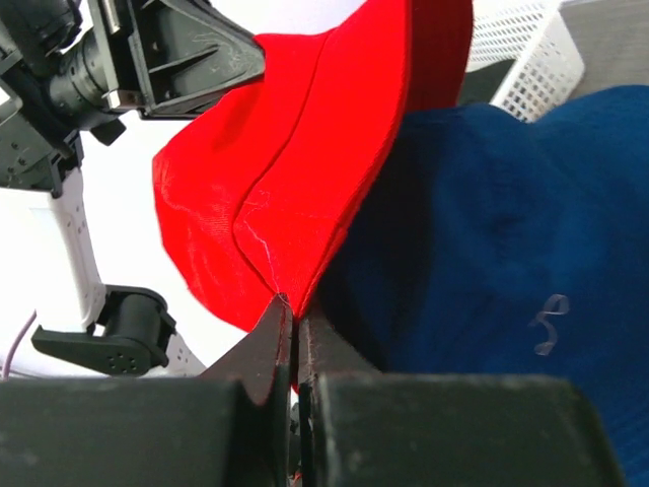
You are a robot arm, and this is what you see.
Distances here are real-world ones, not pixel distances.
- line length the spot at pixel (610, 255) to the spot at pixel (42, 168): 38.2cm
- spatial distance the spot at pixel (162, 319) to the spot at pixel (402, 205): 42.9cm
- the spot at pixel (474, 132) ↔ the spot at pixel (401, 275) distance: 6.7cm
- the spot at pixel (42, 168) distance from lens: 34.0cm
